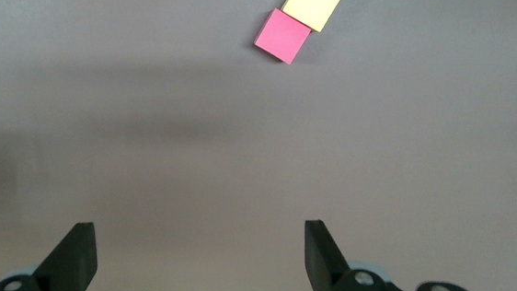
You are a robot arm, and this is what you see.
The width of the pink block @ [282, 35] is 0.06 meters.
The pink block @ [282, 35] lies at roughly 0.51 meters from the camera.
